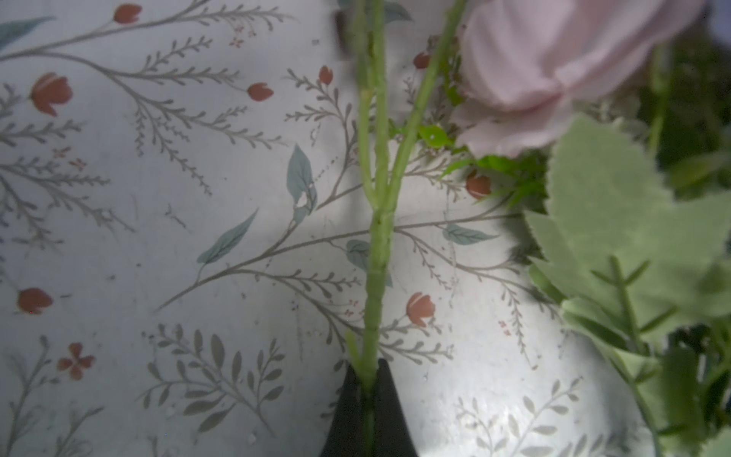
**So how far away from us is the spot at (349, 34) in this picture, in m?**
0.109

**I'm wondering how far the spot at (443, 321) is from the spot at (434, 327). I need it in m.**
0.005

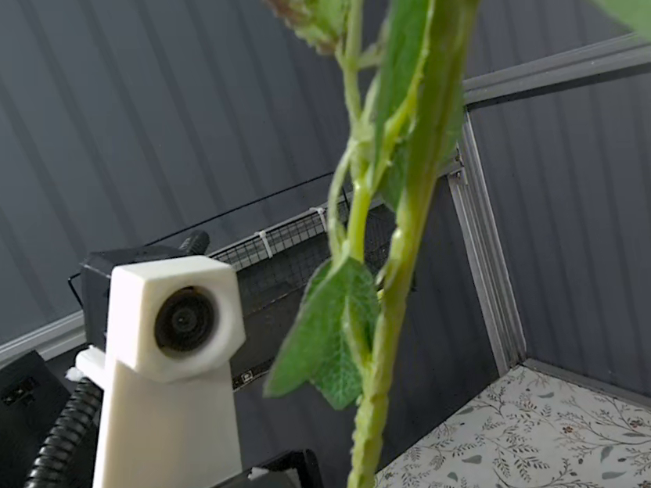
**So how far away from us is the spot at (232, 101) in this picture, in m?**
0.737

**I'm wondering how far the spot at (133, 59) is from the spot at (578, 199). I need it in m.**
0.604

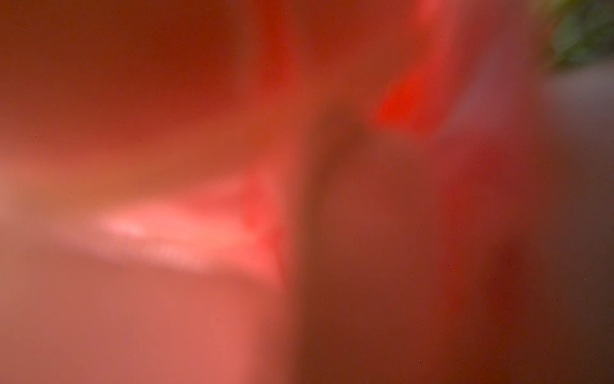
**So how far away from us is the spot at (313, 297) in this picture, in m?**
0.083

**I'm wondering how far the spot at (313, 297) is from the spot at (284, 356). I need it in m.**
0.023

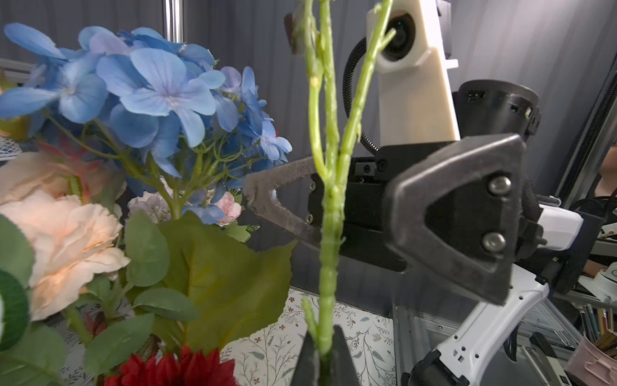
**So how far away from us is the spot at (572, 250) in this picture, in m?**
0.328

**I'm wondering how far the spot at (527, 376) is from the spot at (225, 242). I need it in m.**
0.767

